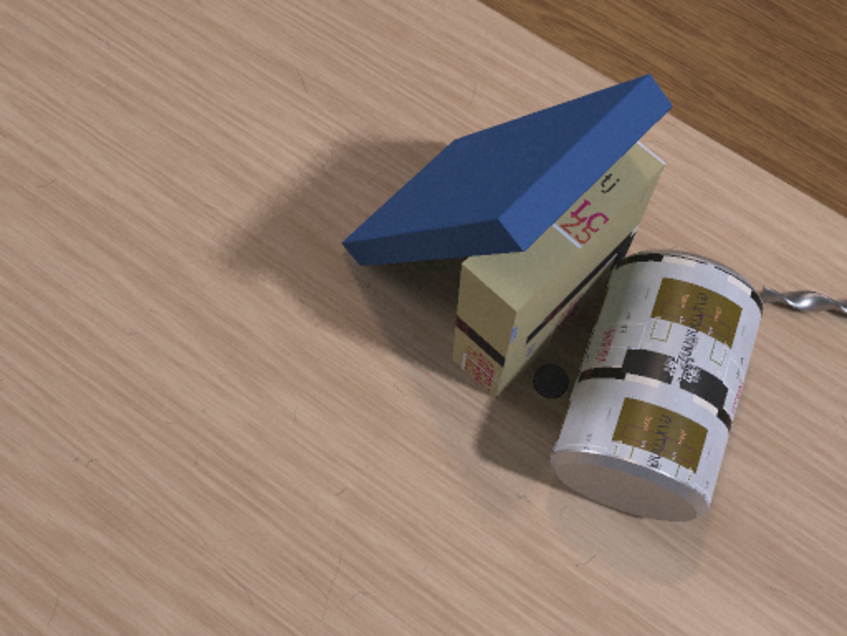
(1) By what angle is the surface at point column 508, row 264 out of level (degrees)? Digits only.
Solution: 0
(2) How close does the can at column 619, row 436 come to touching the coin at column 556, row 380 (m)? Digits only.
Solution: 0.015
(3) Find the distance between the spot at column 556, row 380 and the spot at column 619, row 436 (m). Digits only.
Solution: 0.086
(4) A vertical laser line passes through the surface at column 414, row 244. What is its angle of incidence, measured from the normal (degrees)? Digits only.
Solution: 90
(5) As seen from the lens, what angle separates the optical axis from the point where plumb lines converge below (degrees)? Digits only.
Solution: 21
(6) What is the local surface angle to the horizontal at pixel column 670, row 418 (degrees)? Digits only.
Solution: 9
